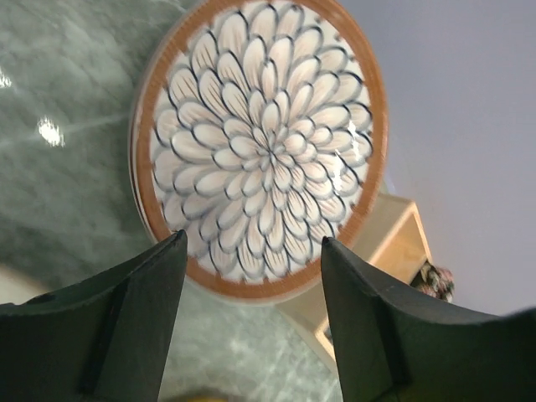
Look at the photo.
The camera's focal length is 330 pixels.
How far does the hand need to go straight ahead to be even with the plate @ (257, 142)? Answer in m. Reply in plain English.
Measured along the approach axis, the fingertips are short of the plate @ (257, 142) by 0.10 m.
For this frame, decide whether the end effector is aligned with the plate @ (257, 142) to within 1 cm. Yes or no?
No
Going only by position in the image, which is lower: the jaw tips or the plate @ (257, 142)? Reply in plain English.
In the image, the jaw tips appear lower than the plate @ (257, 142).
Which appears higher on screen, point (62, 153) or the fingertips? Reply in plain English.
Point (62, 153) is higher in the camera image.
